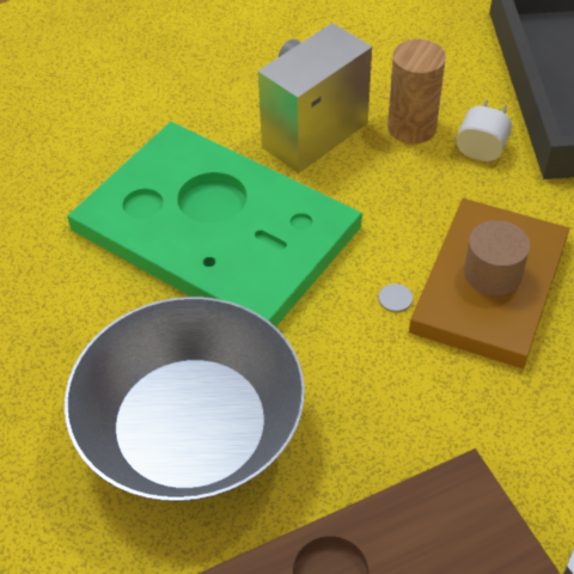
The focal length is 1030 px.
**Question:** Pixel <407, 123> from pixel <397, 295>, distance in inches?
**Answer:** 5.0 in.

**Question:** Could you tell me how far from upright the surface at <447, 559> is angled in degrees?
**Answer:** 90 deg.

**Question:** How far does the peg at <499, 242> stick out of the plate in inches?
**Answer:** 1.0 in.

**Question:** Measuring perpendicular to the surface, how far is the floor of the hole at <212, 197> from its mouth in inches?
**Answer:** 0.4 in.

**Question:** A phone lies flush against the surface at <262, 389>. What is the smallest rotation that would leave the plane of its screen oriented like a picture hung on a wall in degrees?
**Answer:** 44 deg.

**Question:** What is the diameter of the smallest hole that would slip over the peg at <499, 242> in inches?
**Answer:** 1.3 in.

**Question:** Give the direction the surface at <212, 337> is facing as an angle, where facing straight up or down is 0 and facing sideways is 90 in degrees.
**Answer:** 50 deg.

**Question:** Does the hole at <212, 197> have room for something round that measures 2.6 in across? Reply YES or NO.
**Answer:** NO.

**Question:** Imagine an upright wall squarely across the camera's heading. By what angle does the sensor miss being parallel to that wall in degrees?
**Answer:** 51 deg.

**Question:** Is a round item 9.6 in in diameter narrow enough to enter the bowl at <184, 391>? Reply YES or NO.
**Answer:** NO.

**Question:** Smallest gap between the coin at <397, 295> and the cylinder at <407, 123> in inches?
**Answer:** 4.6 in.

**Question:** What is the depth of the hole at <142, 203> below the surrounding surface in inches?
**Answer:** 0.2 in.

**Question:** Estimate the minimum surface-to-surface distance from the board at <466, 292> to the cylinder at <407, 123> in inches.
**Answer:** 2.5 in.

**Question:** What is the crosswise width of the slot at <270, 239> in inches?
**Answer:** 0.3 in.

